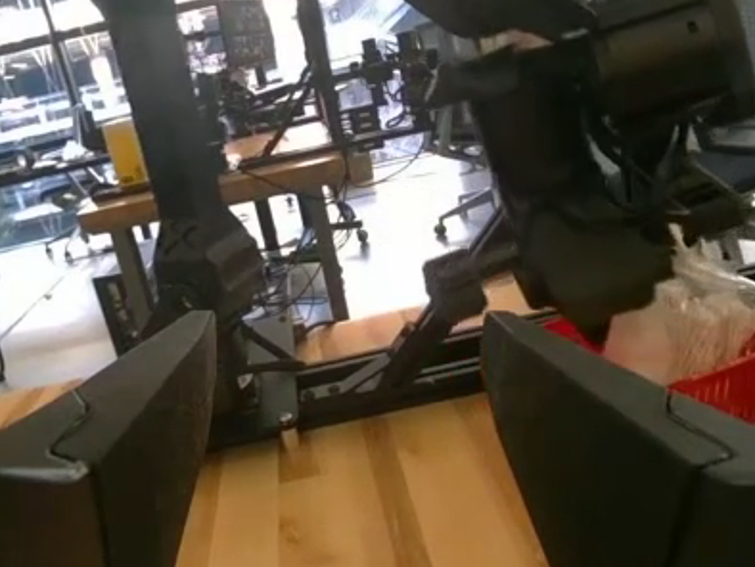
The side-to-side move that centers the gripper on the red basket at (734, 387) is 10 inches right.
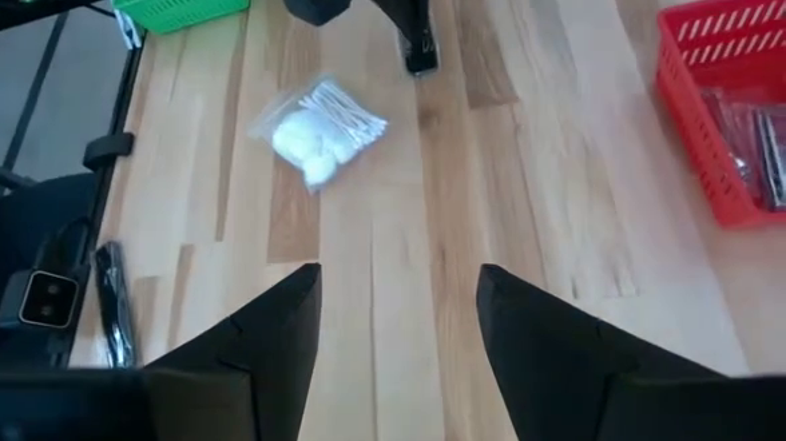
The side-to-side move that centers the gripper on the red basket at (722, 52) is 10 inches right.
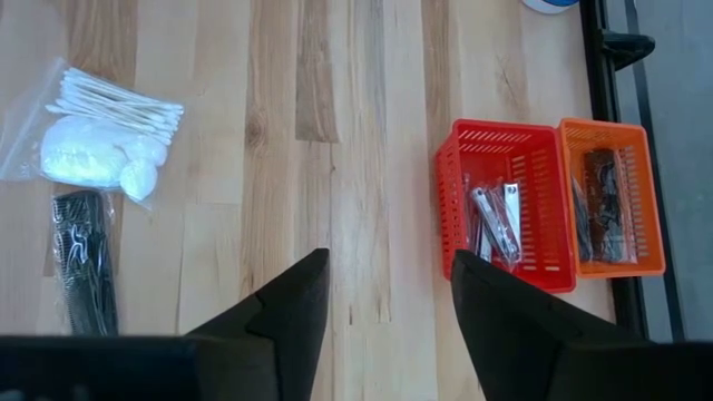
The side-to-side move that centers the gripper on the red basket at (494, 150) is 5 inches right.
